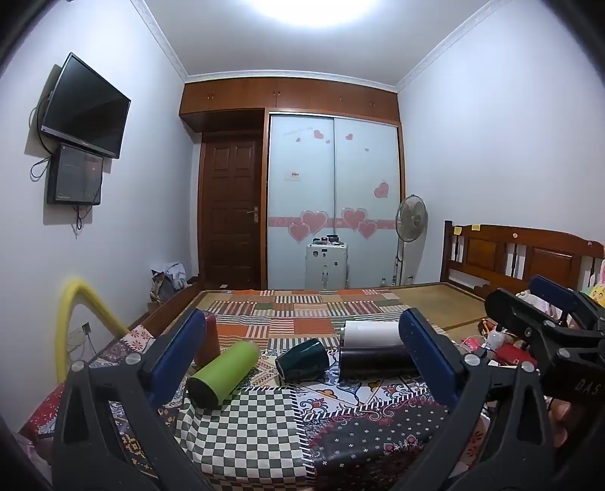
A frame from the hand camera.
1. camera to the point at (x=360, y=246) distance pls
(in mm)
approx. 2441 mm
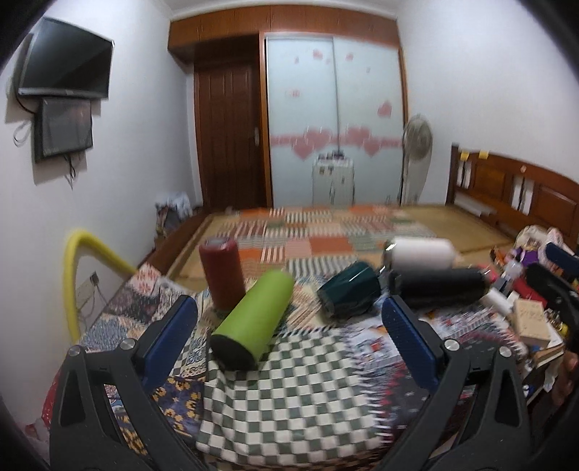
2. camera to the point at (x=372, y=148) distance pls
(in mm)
approx. 2111 mm
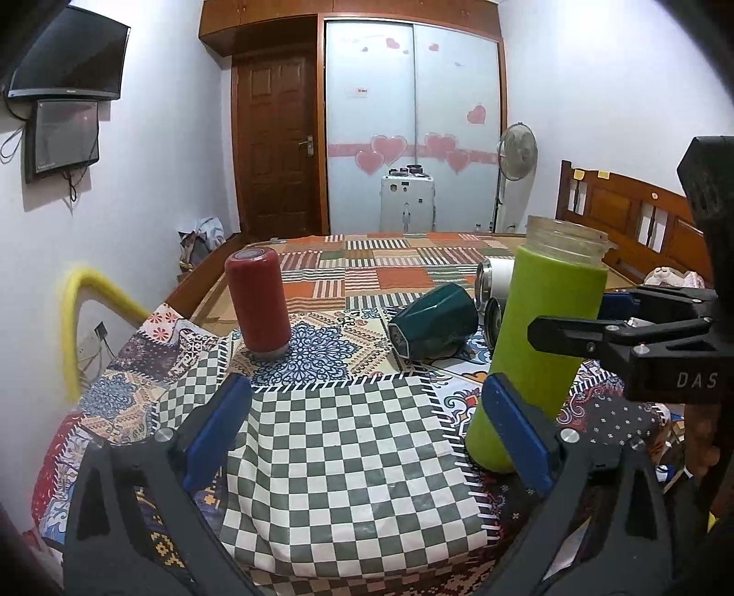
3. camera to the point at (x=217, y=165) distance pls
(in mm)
approx. 2185 mm
